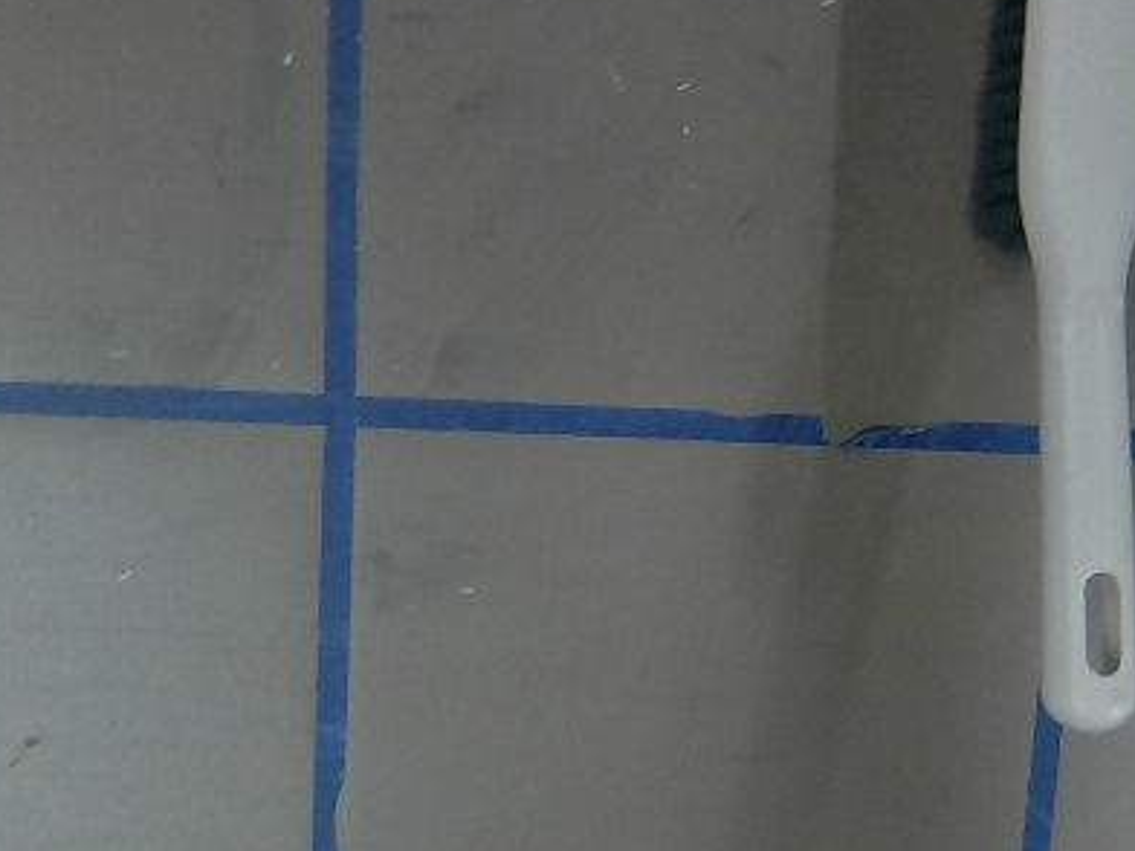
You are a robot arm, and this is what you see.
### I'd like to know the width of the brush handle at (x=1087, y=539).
about 0.9 inches

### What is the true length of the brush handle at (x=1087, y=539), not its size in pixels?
about 4.7 inches

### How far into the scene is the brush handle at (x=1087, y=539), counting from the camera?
about 14.2 inches

